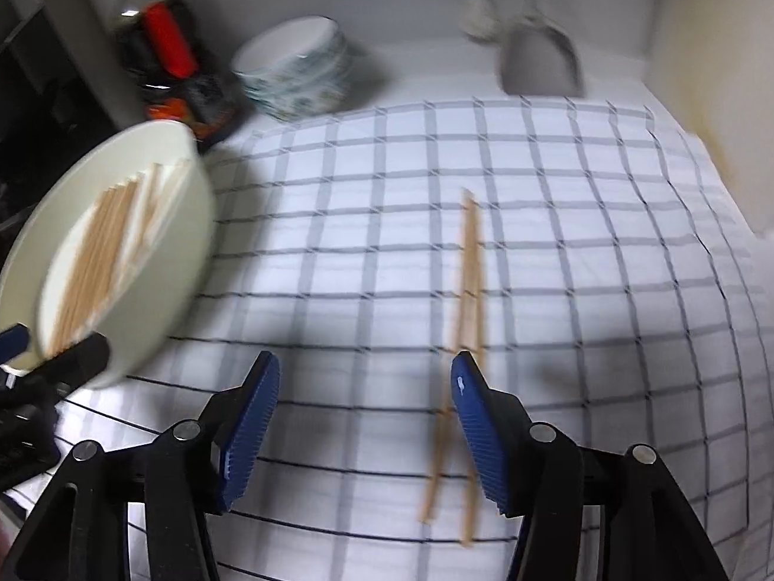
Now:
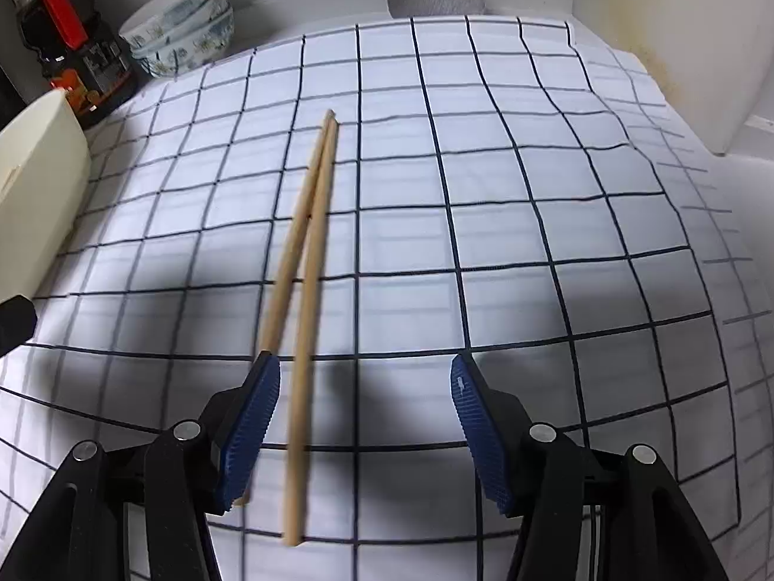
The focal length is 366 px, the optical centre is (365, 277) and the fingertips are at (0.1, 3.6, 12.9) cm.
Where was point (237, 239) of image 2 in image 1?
[403, 307]
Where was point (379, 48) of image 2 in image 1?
[499, 127]
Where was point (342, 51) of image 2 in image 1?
[467, 126]
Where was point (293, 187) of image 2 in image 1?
[444, 263]
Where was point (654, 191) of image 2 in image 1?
[709, 277]
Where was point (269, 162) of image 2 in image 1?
[420, 236]
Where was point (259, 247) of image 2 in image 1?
[425, 317]
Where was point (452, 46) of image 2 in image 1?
[559, 130]
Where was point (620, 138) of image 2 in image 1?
[688, 229]
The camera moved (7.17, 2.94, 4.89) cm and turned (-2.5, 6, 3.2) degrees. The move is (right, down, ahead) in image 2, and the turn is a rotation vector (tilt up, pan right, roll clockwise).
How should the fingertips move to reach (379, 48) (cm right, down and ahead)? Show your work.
Match in image 1: (499, 127)
Lens distortion: too large to triangulate
Depth ≈ 25.7 cm
Right of the camera ≈ 1.2 cm
Down from the camera ≈ -18.7 cm
Offset = (right, down, depth) − fingertips = (1.2, -18.7, 25.7) − (0.1, 3.6, 12.9) = (1.1, -22.3, 12.8) cm
Between the fingers? no
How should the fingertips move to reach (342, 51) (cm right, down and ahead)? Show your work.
Match in image 1: (467, 126)
Lens distortion: too large to triangulate
Depth ≈ 26.0 cm
Right of the camera ≈ -1.9 cm
Down from the camera ≈ -18.7 cm
Offset = (right, down, depth) − fingertips = (-1.9, -18.7, 26.0) − (0.1, 3.6, 12.9) = (-2.0, -22.3, 13.1) cm
Between the fingers? no
